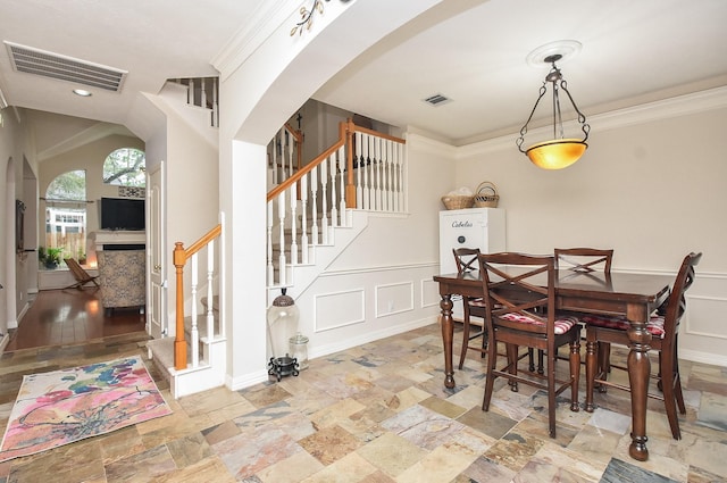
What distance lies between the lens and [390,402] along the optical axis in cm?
255

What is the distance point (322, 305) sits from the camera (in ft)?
12.0

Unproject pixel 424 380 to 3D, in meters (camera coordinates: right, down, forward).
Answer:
(0.49, 1.13, 2.94)

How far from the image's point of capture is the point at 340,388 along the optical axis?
281 cm

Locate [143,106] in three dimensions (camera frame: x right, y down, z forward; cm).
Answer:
(-224, -138, 369)

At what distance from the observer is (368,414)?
94.0 inches

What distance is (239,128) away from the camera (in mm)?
2727

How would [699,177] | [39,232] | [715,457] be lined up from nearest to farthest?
[715,457] < [699,177] < [39,232]

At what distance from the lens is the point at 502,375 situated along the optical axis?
2.38 metres

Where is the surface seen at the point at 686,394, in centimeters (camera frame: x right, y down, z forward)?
(235, 112, 264)

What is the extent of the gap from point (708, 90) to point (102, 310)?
8.16m

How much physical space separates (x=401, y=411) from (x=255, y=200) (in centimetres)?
192

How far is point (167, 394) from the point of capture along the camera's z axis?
272 centimetres

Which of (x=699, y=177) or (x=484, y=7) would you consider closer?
(x=484, y=7)

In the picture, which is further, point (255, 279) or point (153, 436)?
point (255, 279)

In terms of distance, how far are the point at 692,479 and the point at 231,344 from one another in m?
2.84

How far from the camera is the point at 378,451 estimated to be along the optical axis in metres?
1.97

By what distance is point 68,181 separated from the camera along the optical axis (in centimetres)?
921

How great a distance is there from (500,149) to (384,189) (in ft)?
5.73

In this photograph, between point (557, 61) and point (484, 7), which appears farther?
point (557, 61)

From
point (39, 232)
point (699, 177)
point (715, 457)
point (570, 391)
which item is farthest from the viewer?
point (39, 232)

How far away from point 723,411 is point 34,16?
5065 millimetres

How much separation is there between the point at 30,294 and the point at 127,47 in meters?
7.71
